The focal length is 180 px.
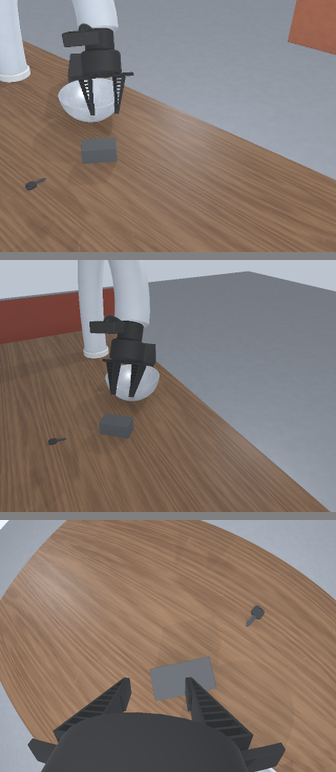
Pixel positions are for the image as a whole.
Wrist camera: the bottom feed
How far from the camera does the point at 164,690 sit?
0.654ft

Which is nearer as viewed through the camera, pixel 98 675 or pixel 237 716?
pixel 237 716

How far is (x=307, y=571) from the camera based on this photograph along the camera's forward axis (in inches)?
37.76

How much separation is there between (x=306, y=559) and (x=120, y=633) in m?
1.478

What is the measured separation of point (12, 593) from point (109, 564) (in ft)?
0.976

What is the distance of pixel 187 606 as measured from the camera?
0.851 ft

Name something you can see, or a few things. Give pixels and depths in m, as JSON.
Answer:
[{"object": "key", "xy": [255, 614], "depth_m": 0.240}, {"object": "block", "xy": [176, 675], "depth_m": 0.202}]

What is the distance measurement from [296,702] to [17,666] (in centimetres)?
49.1

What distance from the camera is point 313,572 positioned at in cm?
95.1

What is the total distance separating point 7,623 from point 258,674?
1.707ft

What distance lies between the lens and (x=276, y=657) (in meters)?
0.224

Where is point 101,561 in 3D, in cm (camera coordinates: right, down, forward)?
(-12.6, -16.1, 30.6)

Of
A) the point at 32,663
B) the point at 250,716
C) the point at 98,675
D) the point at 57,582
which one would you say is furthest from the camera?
the point at 57,582

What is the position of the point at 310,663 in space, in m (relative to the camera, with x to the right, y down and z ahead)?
(0.214, 0.027, 0.214)

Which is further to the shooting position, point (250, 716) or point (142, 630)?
point (142, 630)

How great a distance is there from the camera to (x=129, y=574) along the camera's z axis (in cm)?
28.8

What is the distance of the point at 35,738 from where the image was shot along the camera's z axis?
236 mm

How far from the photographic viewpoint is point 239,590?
0.256m
